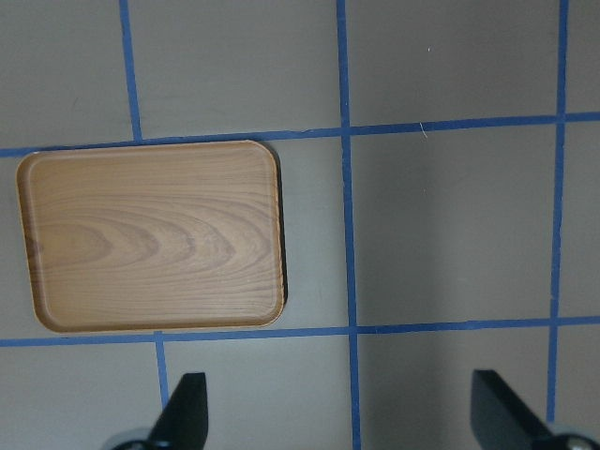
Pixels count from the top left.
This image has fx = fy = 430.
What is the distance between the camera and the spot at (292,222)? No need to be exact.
52 centimetres.

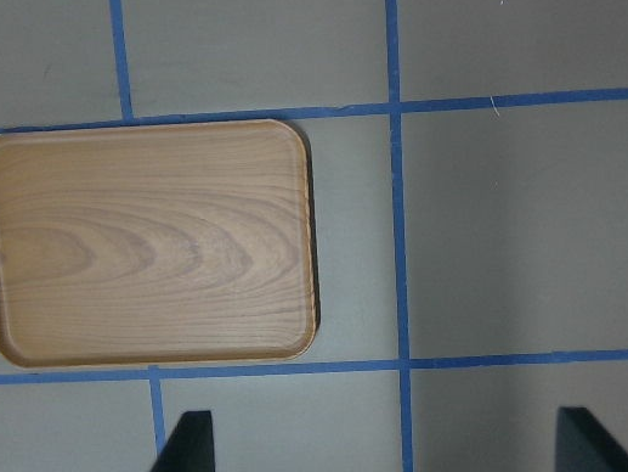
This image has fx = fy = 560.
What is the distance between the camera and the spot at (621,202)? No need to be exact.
50 centimetres.

